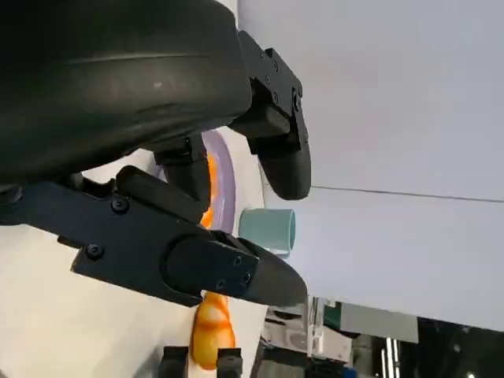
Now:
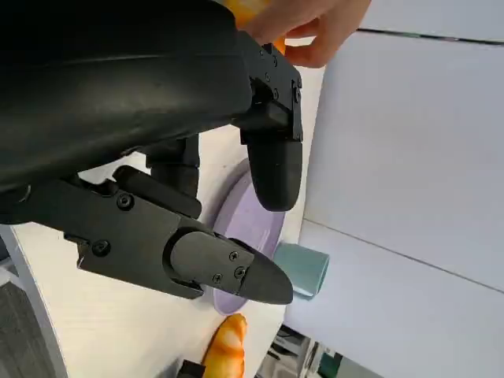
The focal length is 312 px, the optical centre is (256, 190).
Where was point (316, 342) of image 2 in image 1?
[315, 298]
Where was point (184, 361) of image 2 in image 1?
[165, 348]
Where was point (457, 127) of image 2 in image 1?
[381, 52]
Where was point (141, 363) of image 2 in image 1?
[114, 361]
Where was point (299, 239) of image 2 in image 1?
[264, 203]
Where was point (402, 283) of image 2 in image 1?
[370, 217]
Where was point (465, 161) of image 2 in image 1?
[395, 83]
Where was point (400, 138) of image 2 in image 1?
[331, 77]
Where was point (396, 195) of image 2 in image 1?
[342, 135]
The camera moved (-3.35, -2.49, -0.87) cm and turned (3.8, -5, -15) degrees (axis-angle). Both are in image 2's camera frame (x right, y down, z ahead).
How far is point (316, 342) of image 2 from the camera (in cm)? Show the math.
In image 1: (315, 298)
Lens distortion: small
Without the rotation = (315, 298) rotated by (-3.8, 5, 15) degrees = (311, 339)
Disparity in x = 311 - 316 = -5 px, too small to triangulate
Depth by eye ≈ 167.1 cm
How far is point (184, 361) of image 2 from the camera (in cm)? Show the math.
In image 1: (165, 348)
Lens distortion: small
Without the rotation = (165, 348) rotated by (-3.8, 5, 15) degrees = (151, 344)
Disparity in x = 151 - 184 = -33 px
Pixels from centre = 151 - 256 = -105 px
Depth = (focal length * move right - pixels from centre * move ahead) / disparity = (312 * (-3.35) - (-105) * (-0.87)) / (-33) = (-1045.2 - 91.35) / (-33) = -1136.55 / (-33) = 34.4 cm
